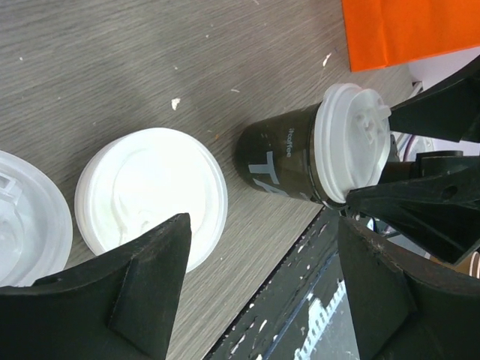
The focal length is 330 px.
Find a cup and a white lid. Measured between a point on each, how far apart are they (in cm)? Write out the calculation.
Cup: pixel (311, 153), depth ≈ 21.8 cm
White lid: pixel (152, 178), depth ≈ 20.0 cm
Difference across the image ≈ 10.2 cm
Depth difference = 21.8 − 20.0 = 1.8 cm
Total distance = √(difference across the image² + depth difference²) = √(10.2² + 1.8²) = 10.4 cm
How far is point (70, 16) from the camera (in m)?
0.194
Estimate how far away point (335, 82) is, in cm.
42.2
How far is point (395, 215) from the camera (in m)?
0.210
